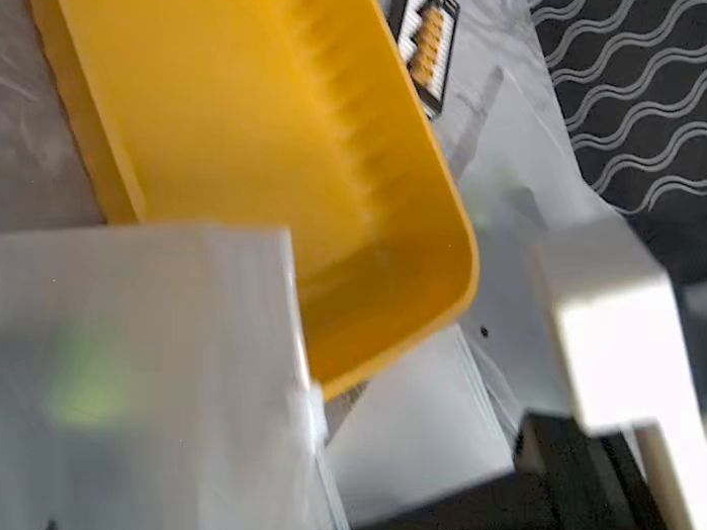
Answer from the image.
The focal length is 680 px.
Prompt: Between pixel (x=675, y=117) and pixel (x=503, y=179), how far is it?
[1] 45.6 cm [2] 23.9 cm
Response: 2

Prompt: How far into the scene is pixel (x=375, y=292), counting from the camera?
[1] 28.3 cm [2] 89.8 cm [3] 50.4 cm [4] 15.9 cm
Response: 3

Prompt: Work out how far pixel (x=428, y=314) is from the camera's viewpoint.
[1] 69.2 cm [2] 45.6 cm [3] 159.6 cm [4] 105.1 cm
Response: 2

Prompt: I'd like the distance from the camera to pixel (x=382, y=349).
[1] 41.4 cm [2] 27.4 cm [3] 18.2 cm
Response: 1

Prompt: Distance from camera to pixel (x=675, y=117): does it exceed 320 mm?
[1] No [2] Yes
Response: 2

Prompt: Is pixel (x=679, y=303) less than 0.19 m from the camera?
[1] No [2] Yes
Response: 2

